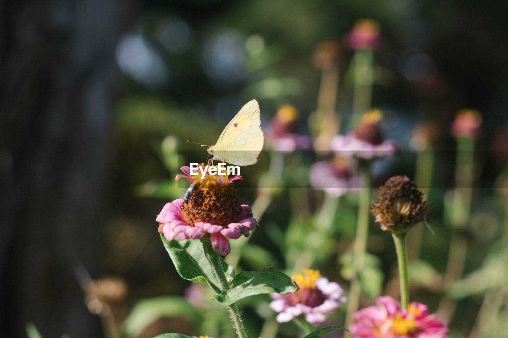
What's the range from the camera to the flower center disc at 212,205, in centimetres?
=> 23 cm.
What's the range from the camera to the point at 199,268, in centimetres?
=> 24 cm.
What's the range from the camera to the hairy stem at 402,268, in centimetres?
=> 25 cm.
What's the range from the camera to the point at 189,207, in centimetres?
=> 23 cm.
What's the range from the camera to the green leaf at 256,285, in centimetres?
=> 21 cm.
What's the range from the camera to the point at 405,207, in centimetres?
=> 25 cm.
